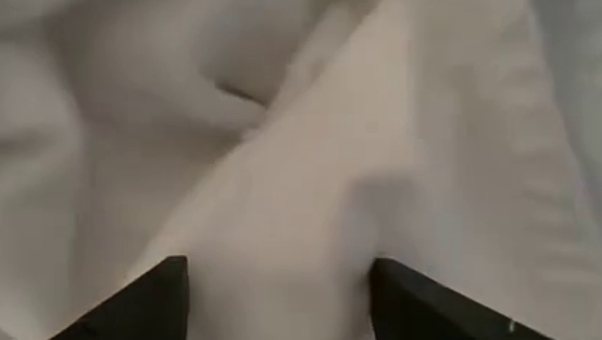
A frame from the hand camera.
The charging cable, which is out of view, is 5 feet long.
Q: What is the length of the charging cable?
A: 5 feet
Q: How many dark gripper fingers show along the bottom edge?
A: Two dark gripper fingers show along the bottom edge.
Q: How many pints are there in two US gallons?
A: There are 16 pints in two US gallons.
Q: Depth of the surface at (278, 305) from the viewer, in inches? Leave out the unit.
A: 4.0
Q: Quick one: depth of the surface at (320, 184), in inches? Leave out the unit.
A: 4.4
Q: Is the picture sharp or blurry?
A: It is rather blurry, with the folds and edges looking soft.
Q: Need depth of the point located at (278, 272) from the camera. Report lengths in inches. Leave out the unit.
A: 4.1
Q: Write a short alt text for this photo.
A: A close view of rumpled pale fabric from a camera mounted by a gripper.
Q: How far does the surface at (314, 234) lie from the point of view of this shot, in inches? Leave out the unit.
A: 4.1
